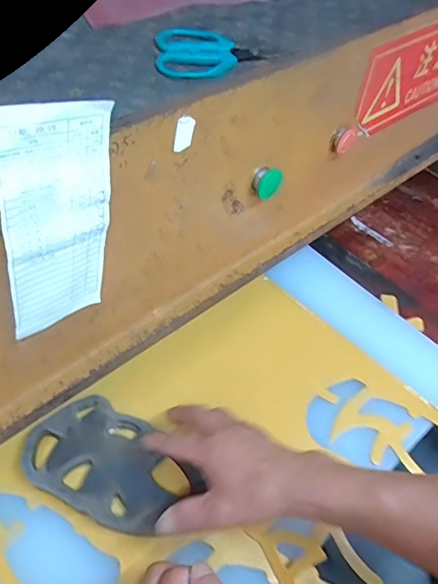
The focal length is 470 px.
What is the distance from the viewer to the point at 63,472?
495 mm

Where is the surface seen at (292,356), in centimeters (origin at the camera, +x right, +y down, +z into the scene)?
(10.6, 9.3, 67.5)

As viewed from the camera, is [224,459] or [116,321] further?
[116,321]

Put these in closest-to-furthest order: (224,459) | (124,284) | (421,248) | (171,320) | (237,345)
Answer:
1. (224,459)
2. (124,284)
3. (171,320)
4. (237,345)
5. (421,248)

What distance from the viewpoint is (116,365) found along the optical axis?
1.763 feet

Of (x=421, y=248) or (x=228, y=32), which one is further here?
(x=421, y=248)

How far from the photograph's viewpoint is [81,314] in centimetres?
49.0

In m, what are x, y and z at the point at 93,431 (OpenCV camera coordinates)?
(-0.140, 0.156, 0.523)

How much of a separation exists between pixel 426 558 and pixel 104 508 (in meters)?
0.30

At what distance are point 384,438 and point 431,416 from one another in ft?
0.23

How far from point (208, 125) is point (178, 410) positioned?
29.5cm

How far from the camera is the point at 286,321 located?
681 millimetres

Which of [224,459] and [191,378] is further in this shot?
[191,378]

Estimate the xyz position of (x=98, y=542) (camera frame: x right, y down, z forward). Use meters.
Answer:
(-0.122, 0.253, 0.472)

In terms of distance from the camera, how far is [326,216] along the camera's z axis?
70.9 centimetres

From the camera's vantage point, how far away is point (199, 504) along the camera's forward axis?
416 millimetres

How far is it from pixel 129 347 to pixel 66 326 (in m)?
0.09

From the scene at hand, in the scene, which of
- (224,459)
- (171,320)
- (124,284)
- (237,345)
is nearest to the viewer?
(224,459)

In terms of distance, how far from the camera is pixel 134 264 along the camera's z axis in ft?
1.62

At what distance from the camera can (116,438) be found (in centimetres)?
52.0

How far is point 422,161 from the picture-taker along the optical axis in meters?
0.85

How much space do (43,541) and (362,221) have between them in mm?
699

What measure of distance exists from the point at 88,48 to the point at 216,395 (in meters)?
0.49
